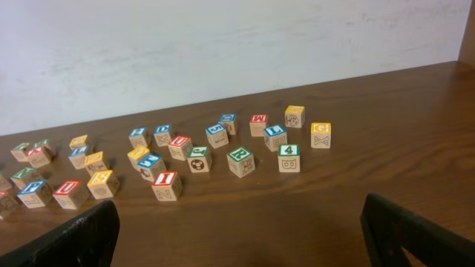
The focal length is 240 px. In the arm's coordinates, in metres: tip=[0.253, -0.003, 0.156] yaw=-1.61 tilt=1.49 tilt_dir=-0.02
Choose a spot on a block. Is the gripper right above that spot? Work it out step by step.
Block: at (241, 163)
Spot straight below the gripper: below the image
Gap right in the image ≈ -0.015 m
Gap up in the image ≈ 0.216 m
Image right, in the arm's axes = (cos(yaw), sin(yaw)) = (cos(-1.61), sin(-1.61)) = (-0.039, -0.999)
Image up, in the arm's axes = (-sin(yaw), cos(yaw)) = (0.999, -0.039)
Move = gap right × image right + gap up × image up = -0.015 × (-0.039, -0.999) + 0.216 × (0.999, -0.039) = (0.216, 0.007) m
Goal = tip + move = (0.253, -0.003) + (0.216, 0.007) = (0.469, 0.004) m
Length of the move = √(0.216² + 0.007²) = 0.216 m
Lined up (within 0.02 m)? 0.216 ≥ 0.02, so no
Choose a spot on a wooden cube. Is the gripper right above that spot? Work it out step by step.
Wooden cube: at (102, 185)
Spot straight below the gripper: below the image
Gap right in the image ≈ -0.223 m
Gap up in the image ≈ 0.202 m
Image right, in the arm's axes = (cos(yaw), sin(yaw)) = (cos(-1.61), sin(-1.61)) = (-0.039, -0.999)
Image up, in the arm's axes = (-sin(yaw), cos(yaw)) = (0.999, -0.039)
Move = gap right × image right + gap up × image up = -0.223 × (-0.039, -0.999) + 0.202 × (0.999, -0.039) = (0.210, 0.215) m
Goal = tip + move = (0.253, -0.003) + (0.210, 0.215) = (0.463, 0.212) m
Length of the move = √(0.210² + 0.215²) = 0.301 m
Lined up (within 0.02 m)? 0.301 ≥ 0.02, so no
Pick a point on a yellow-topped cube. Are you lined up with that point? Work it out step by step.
Yellow-topped cube: at (295, 110)
Spot straight below the gripper: below the image
Gap right in the image ≈ 0.089 m
Gap up in the image ≈ 0.344 m
Image right, in the arm's axes = (cos(yaw), sin(yaw)) = (cos(-1.61), sin(-1.61)) = (-0.039, -0.999)
Image up, in the arm's axes = (-sin(yaw), cos(yaw)) = (0.999, -0.039)
Move = gap right × image right + gap up × image up = 0.089 × (-0.039, -0.999) + 0.344 × (0.999, -0.039) = (0.340, -0.102) m
Goal = tip + move = (0.253, -0.003) + (0.340, -0.102) = (0.593, -0.105) m
Length of the move = √(0.340² + (-0.102)²) = 0.355 m
Lined up (within 0.02 m)? 0.355 ≥ 0.02, so no
